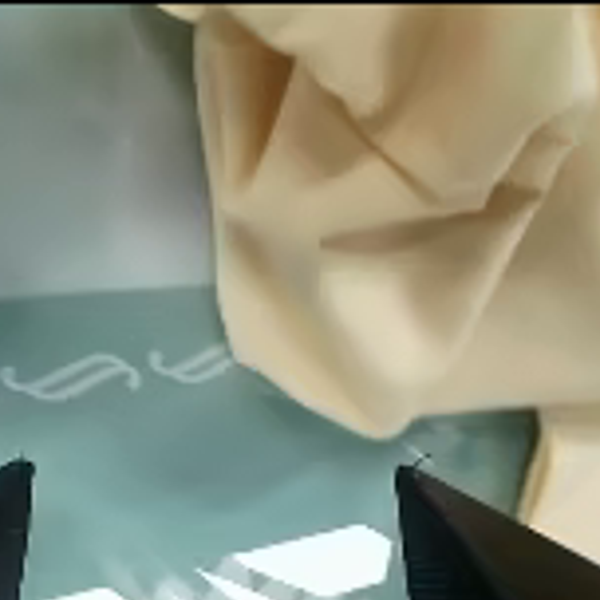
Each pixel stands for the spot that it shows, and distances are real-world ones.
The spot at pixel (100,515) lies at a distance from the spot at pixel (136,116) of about three inches.
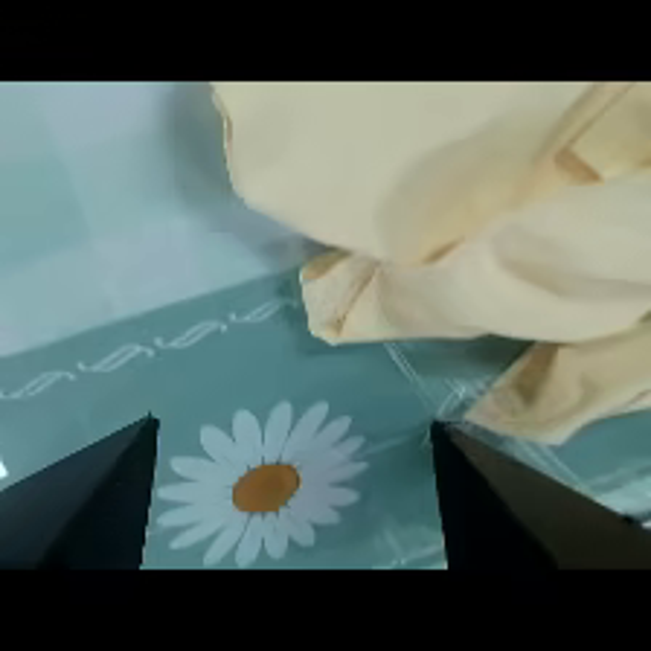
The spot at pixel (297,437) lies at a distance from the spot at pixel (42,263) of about six inches.
